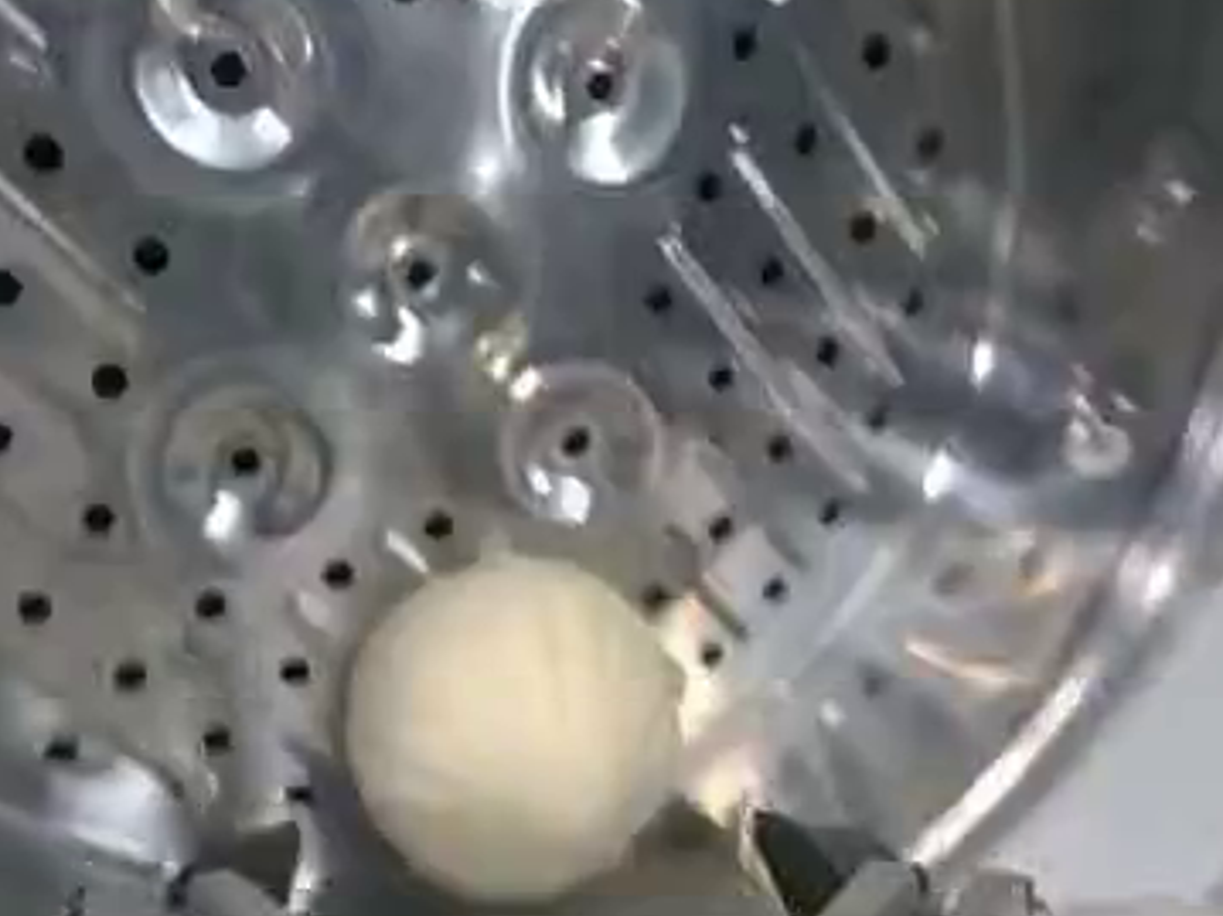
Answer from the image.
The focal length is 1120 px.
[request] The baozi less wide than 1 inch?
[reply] nope
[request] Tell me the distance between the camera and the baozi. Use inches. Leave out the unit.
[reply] 9
